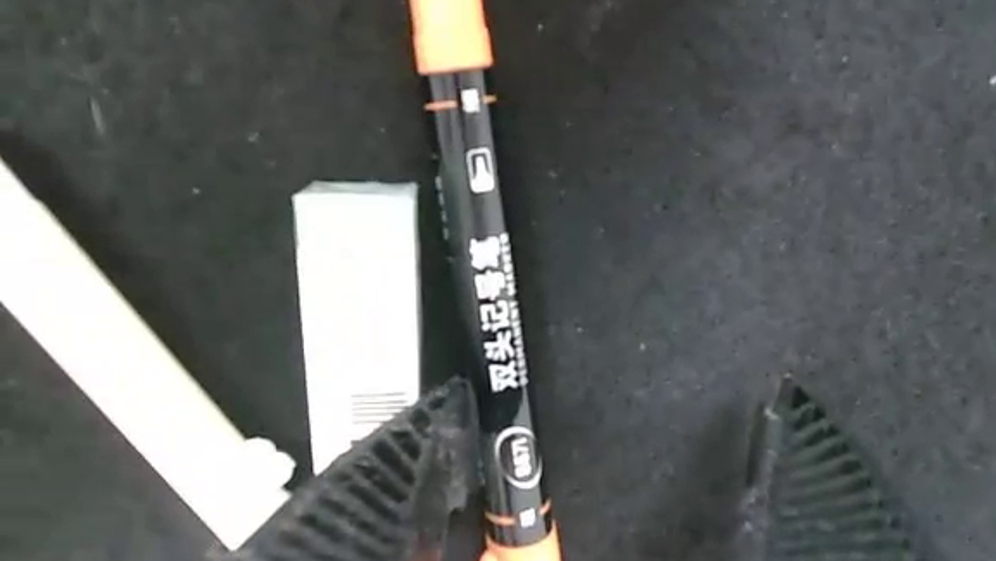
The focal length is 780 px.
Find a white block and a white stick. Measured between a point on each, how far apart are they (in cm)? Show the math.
White block: pixel (358, 316), depth ≈ 12.3 cm
White stick: pixel (121, 368), depth ≈ 12.4 cm
Offset across the image ≈ 3.8 cm
Depth offset = 12.4 - 12.3 = 0.1 cm
Straight-line distance = √(offset across the image² + depth offset²) = √(3.8² + 0.1²) = 3.8 cm
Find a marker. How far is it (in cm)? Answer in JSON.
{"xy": [485, 297], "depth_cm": 12.5}
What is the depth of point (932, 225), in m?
0.134
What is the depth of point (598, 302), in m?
0.132
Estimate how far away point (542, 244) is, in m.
0.128
